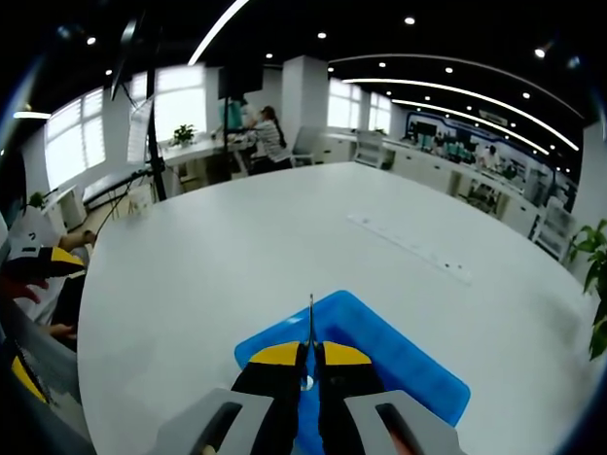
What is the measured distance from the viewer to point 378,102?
5054 mm

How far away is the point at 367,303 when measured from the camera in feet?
0.790

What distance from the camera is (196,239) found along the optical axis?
0.356 m

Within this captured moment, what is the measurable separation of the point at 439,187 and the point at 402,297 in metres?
2.370

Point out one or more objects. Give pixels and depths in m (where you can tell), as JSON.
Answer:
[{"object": "tweezers", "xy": [310, 321]}, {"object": "blue container", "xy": [404, 368], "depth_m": 0.136}]

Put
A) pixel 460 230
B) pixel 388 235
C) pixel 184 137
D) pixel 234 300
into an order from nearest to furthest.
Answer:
1. pixel 234 300
2. pixel 388 235
3. pixel 460 230
4. pixel 184 137

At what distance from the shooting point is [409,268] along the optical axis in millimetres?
303

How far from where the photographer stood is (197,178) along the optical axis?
3.058 metres

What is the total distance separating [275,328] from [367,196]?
507 millimetres

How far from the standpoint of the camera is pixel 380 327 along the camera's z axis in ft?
0.516

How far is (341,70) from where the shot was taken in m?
4.050

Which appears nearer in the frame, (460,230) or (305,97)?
(460,230)

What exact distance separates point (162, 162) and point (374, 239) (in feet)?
2.547

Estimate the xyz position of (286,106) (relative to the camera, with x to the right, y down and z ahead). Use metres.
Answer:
(-0.359, -2.503, 3.713)

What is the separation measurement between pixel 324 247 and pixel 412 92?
6592 millimetres

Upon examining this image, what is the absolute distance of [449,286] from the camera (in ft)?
0.860

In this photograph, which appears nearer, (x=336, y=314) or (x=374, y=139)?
(x=336, y=314)

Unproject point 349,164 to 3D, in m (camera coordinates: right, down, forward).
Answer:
(0.230, -0.318, 0.987)
